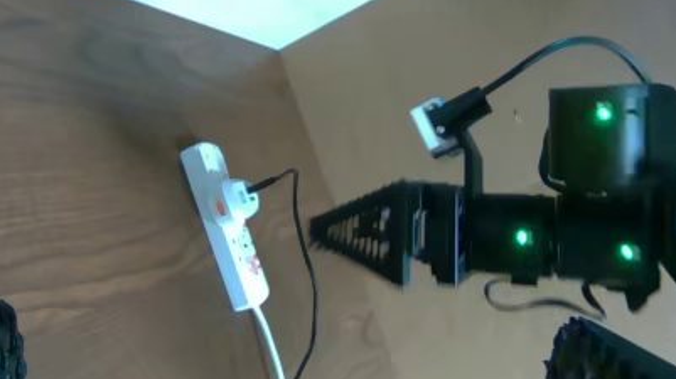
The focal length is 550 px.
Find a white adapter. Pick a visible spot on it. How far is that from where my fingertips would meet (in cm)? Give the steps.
Where the fingertips would meet: pixel (282, 347), depth ≈ 9.5 cm
White adapter: pixel (228, 204), depth ≈ 63.2 cm
Forward = object depth - fingertip depth = 63.2 - 9.5 = 53.7 cm
Right of the fingertips ≈ -6.7 cm
Down from the fingertips ≈ 2.5 cm
Straight-line distance = sqrt(forward^2 + right^2 + down^2) = sqrt(53.7^2 + (-6.7)^2 + 2.5^2) = 54.2 cm
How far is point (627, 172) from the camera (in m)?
0.316
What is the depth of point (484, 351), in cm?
91.0
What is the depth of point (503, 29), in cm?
89.6
